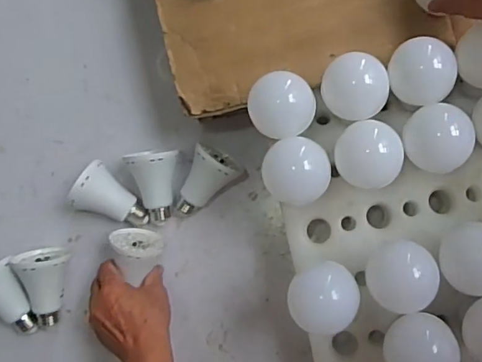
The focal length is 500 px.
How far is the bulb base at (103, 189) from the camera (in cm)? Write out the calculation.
Edges: (86, 166), (144, 225)
Real size: about 9.8 cm
Size in the image = sqrt((144 - 86)^2 + (225 - 166)^2) = 83 px
Depth = focal length * real size / size in the image = 500 * 9.8 / 83 = 59.0 cm
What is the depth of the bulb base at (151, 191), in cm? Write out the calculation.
Edges: (151, 151), (152, 222)
Real size: about 8.5 cm
Size in the image = sqrt((152 - 151)^2 + (222 - 151)^2) = 71 px
Depth = focal length * real size / size in the image = 500 * 8.5 / 71 = 59.9 cm
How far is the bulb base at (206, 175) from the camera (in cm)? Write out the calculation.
Edges: (209, 146), (184, 216)
Real size: about 9.0 cm
Size in the image = sqrt((209 - 184)^2 + (216 - 146)^2) = 74 px
Depth = focal length * real size / size in the image = 500 * 9.0 / 74 = 60.8 cm
